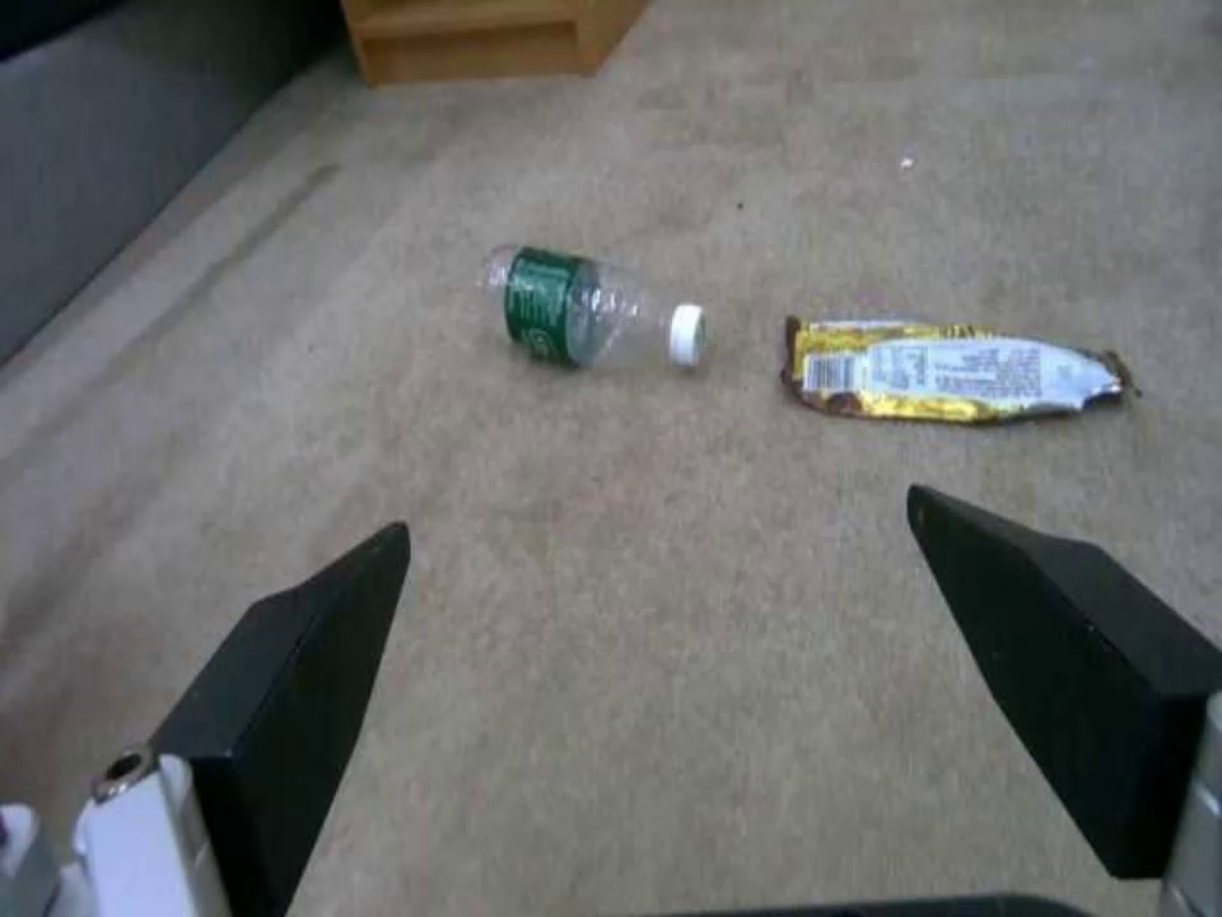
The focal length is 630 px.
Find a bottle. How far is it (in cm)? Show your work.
Location: (588, 310)
Edges: (501, 297), (704, 338)
Span in the image = sqrt((704 - 501)^2 + (338 - 297)^2) = 207 px
Real span: about 14.9 cm
Distance = focal length * real span / span in the image = 630 * 14.9 / 207 = 45.3 cm
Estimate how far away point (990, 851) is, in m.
0.255
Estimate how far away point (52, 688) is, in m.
0.392
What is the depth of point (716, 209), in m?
0.582
